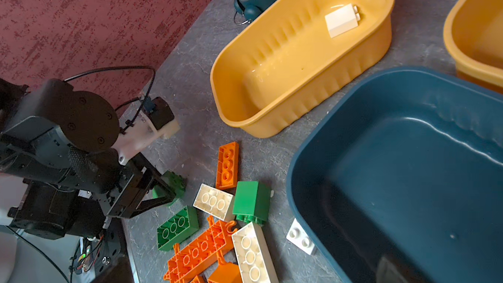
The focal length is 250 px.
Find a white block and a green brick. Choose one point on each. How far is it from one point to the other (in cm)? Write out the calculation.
White block: pixel (259, 279), depth ≈ 26.2 cm
Green brick: pixel (180, 227), depth ≈ 35.6 cm
Gap across the image ≈ 11.0 cm
Depth gap = 35.6 − 26.2 = 9.4 cm
Straight-line distance = √(gap across the image² + depth gap²) = √(11.0² + 9.4²) = 14.5 cm
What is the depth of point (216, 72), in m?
0.396
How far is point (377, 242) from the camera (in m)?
0.230
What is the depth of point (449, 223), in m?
0.208
